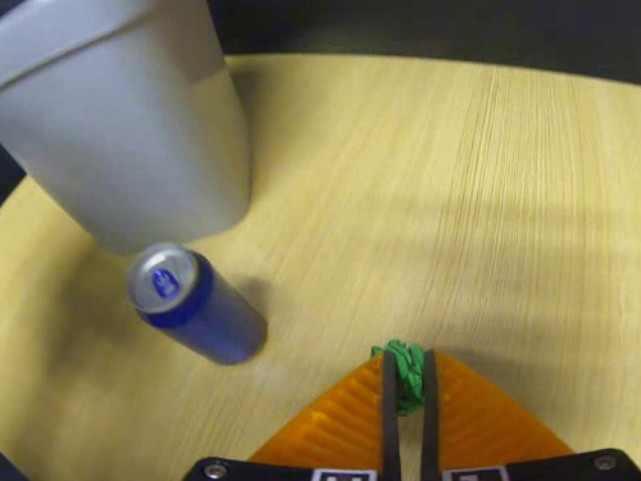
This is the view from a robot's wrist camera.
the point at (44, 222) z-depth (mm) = 412
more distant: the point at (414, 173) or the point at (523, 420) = point at (414, 173)
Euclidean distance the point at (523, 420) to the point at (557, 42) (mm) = 436
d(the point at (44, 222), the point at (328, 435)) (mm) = 466
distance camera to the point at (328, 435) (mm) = 97
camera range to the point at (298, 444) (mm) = 93
